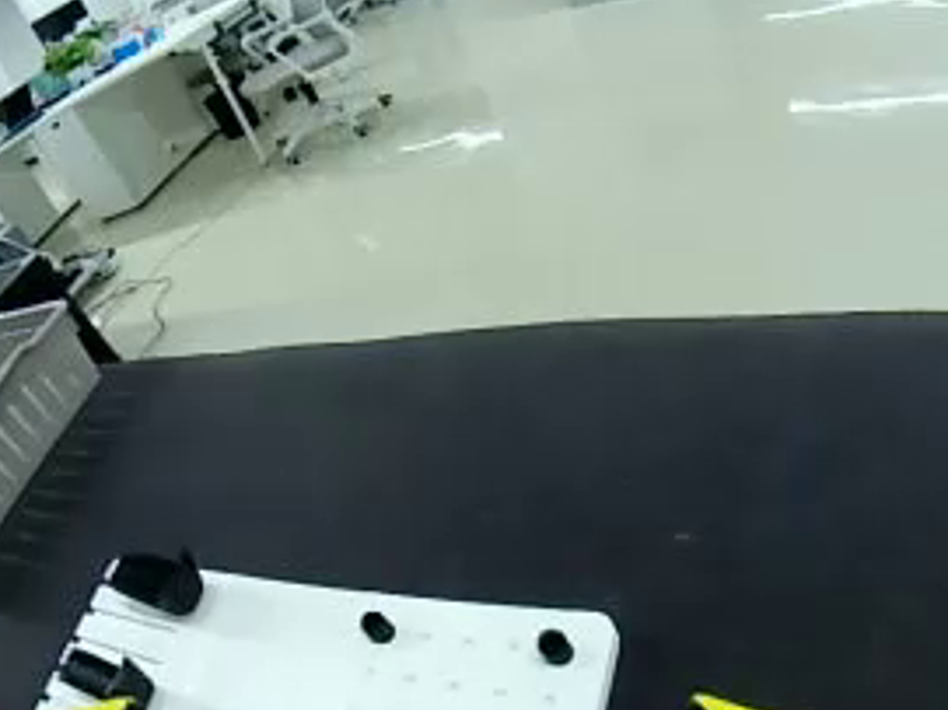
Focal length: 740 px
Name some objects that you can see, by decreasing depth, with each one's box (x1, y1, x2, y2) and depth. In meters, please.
black plastic part: [105, 549, 203, 616], 0.355 m
black plastic part: [59, 647, 154, 707], 0.332 m

